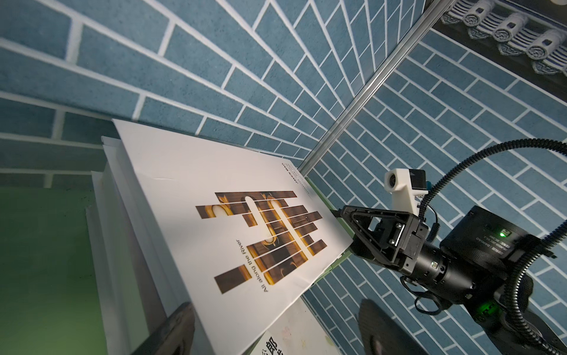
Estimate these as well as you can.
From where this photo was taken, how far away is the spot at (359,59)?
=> 0.497 m.
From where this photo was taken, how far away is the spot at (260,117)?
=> 0.406 m.
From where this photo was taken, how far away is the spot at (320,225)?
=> 0.270 m.
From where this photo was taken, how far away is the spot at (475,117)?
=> 0.522 m.
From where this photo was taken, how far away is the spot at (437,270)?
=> 0.251 m.
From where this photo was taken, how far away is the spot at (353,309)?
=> 0.712 m.
